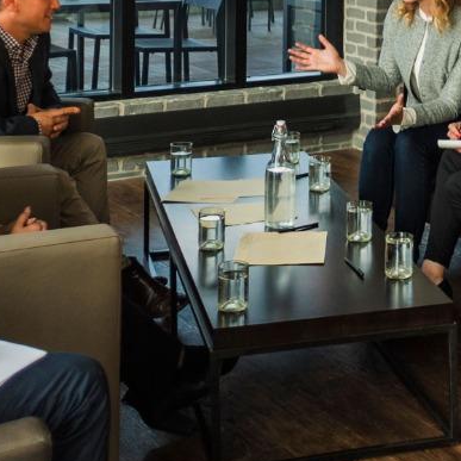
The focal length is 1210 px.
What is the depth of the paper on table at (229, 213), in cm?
384.2
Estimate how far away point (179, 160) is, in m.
4.39
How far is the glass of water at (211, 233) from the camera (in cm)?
346.7
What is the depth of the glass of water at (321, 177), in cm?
413.3
